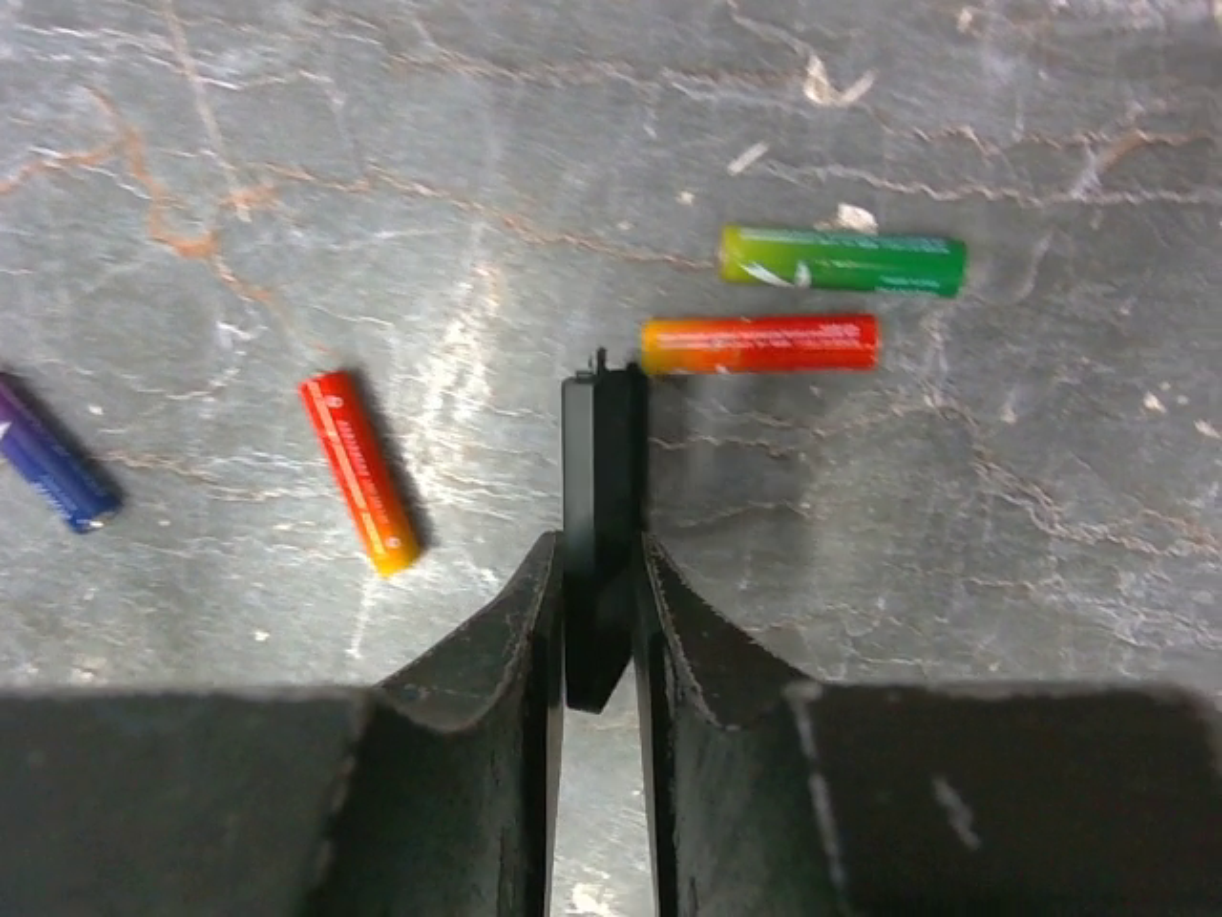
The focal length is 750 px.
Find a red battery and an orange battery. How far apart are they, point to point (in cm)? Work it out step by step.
Red battery: at (358, 472), depth ≈ 15.1 cm
Orange battery: at (757, 344), depth ≈ 13.6 cm
Difference in the image plane ≈ 8.1 cm
Depth difference = 15.1 − 13.6 = 1.5 cm
Straight-line distance = √(difference in the image plane² + depth difference²) = √(8.1² + 1.5²) = 8.2 cm
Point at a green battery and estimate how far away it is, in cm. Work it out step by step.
Position in the image: (842, 260)
Edge pixels: (718, 254), (964, 268)
Span in the image = √((964 − 718)² + (268 − 254)²) = 246 px
Real span ≈ 4.2 cm
Depth = focal length × real span / span in the image = 750 × 4.2 / 246 = 12.8 cm
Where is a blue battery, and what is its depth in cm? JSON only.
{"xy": [46, 459], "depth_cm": 16.2}
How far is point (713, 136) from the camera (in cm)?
13.9
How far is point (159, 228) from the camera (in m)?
0.157
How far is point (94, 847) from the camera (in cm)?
3.1
